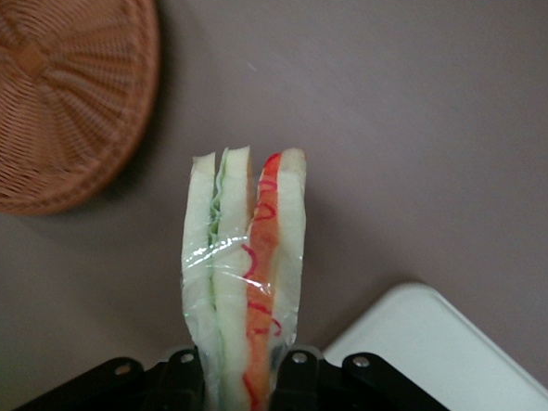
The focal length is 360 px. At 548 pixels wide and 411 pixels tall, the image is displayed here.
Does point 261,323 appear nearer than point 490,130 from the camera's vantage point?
Yes

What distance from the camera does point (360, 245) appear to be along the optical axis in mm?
352

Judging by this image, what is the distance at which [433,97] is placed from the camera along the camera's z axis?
1.054ft

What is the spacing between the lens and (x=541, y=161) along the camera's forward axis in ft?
1.041

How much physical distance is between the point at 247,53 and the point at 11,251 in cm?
34.8

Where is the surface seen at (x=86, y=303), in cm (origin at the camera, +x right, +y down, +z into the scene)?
(-21.5, 11.3, 40.8)

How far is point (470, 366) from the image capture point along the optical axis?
0.352 metres

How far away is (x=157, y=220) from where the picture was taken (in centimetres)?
37.6

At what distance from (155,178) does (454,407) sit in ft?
1.266

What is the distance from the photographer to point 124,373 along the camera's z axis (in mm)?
108

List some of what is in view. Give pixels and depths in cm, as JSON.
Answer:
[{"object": "tray", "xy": [454, 366], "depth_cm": 35.5}, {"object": "sandwich", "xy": [236, 265], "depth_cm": 13.2}, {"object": "basket", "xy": [60, 97], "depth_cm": 35.3}]

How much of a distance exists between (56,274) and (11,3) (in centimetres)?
27.8

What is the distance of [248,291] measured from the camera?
0.418 feet

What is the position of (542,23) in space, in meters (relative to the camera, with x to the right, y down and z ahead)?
(0.221, -0.149, 0.301)

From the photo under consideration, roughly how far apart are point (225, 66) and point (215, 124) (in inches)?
2.16

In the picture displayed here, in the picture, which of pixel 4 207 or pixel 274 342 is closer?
pixel 274 342

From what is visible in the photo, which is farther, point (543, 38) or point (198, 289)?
point (543, 38)

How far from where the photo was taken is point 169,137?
0.359 metres
